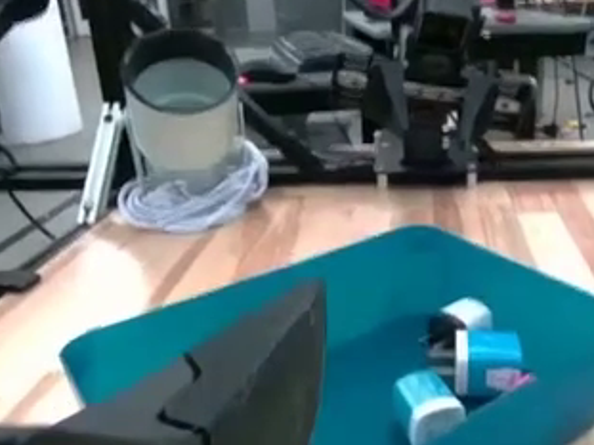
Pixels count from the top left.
Query: Is point (54,119) further away from the camera than point (577,377)? Reply YES or NO.
Result: YES
Query: Distance from camera: which is greater, point (109,279) or point (440,361)?
Result: point (109,279)
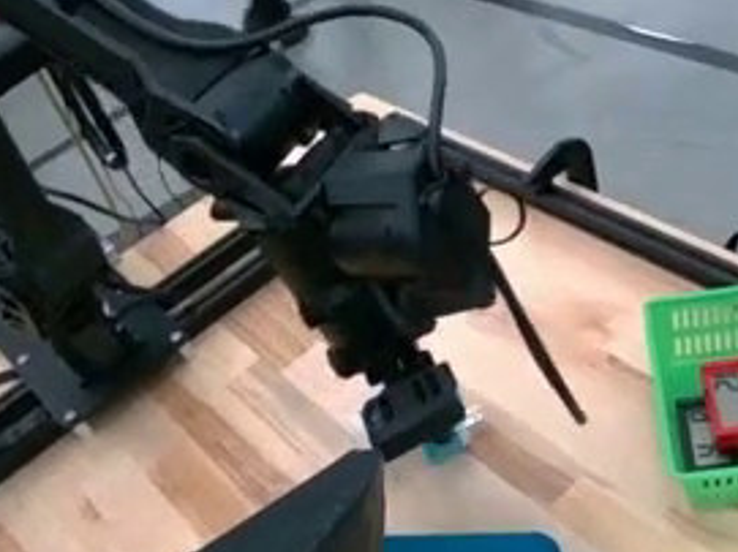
Query: Is point (241,324) further away from the camera than point (216,191)? Reply YES or NO.
Result: YES
Query: Distance from camera: which is greater, point (172,96) or point (562,466)?
Result: point (562,466)
